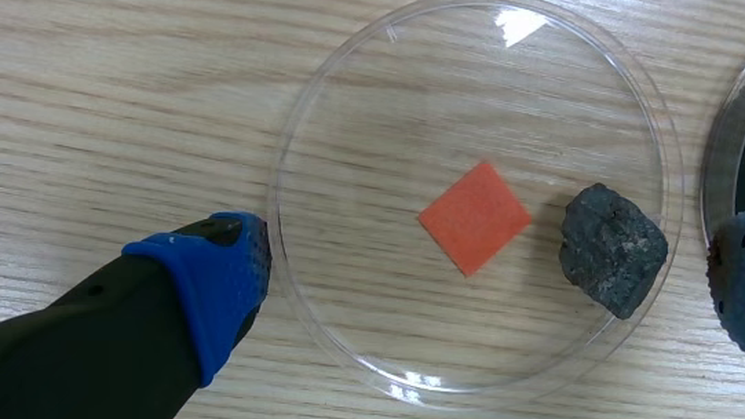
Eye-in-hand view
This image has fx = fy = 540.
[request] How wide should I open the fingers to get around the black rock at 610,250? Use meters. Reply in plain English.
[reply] Probably around 0.024 m.
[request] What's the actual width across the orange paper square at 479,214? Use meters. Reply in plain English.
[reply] Around 0.021 m across.
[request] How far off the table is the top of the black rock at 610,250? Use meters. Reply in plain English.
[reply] It reaches 0.019 m.
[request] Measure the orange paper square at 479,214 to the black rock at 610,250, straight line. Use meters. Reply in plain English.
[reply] My estimate is 0.031 m.
